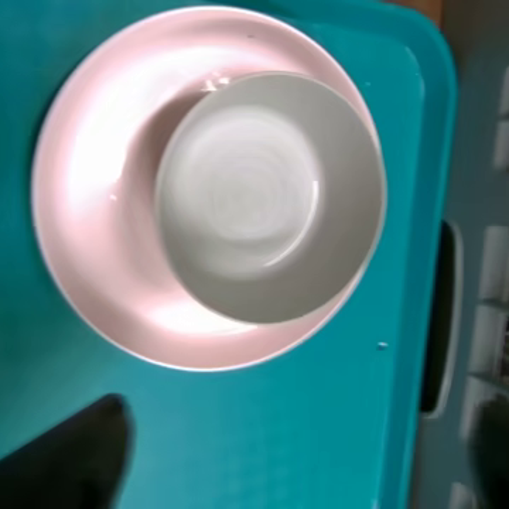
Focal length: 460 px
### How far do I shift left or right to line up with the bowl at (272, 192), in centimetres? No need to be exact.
left: 2

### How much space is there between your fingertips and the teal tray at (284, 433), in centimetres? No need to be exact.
24

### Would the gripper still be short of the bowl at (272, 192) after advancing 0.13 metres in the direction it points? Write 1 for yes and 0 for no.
1

